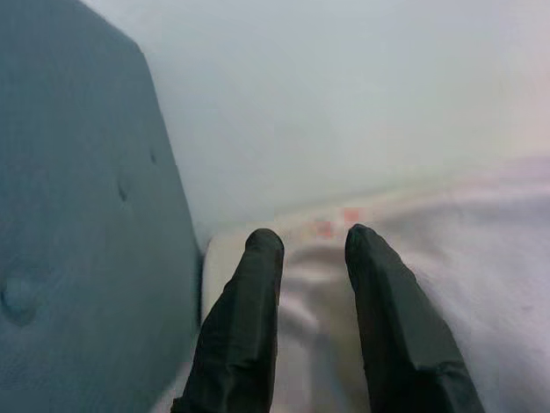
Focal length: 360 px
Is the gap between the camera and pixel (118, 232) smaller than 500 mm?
yes
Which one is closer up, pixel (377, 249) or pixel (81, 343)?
pixel (377, 249)
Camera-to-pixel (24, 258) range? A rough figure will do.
about 225 mm
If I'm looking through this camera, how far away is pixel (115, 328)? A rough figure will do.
about 319 mm
